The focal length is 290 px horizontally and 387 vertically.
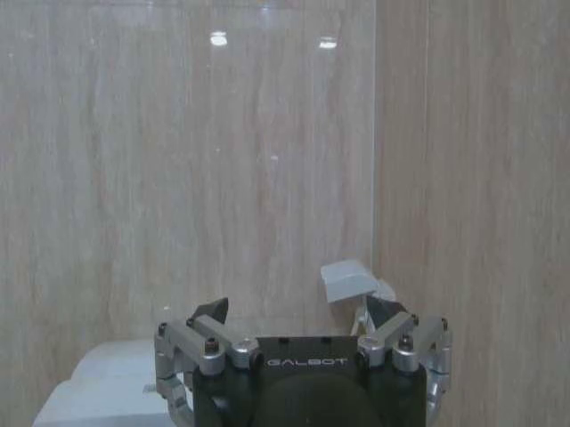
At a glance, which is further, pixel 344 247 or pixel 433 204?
pixel 344 247

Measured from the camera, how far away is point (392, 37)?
2.036ft

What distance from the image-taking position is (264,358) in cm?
12.3

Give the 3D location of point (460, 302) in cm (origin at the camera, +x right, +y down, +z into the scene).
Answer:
(23.4, 8.8, 39.1)

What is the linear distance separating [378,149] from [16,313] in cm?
93.6

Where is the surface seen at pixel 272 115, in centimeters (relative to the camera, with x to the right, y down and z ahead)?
(-4.3, -19.2, 72.3)

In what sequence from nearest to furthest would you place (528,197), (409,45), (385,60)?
(528,197), (409,45), (385,60)

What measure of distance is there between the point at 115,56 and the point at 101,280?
0.42 metres

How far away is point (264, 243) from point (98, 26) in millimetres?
567

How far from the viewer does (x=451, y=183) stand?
0.41 meters

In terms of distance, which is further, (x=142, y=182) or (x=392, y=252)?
(x=142, y=182)

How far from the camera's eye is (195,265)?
2.382ft

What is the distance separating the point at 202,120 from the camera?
71.4 cm

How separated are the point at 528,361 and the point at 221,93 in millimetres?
684

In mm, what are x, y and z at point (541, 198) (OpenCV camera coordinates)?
(242, -13, 273)

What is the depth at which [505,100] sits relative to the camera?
1.038 ft

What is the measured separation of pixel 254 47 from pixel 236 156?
0.21m

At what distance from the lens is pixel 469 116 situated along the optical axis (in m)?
0.37

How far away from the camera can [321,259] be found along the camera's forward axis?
2.432ft

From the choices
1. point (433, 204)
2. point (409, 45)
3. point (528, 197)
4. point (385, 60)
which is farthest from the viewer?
point (385, 60)

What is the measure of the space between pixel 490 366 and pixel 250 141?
0.58 meters

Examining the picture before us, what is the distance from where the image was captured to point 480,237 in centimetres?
35.3

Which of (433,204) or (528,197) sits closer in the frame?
(528,197)
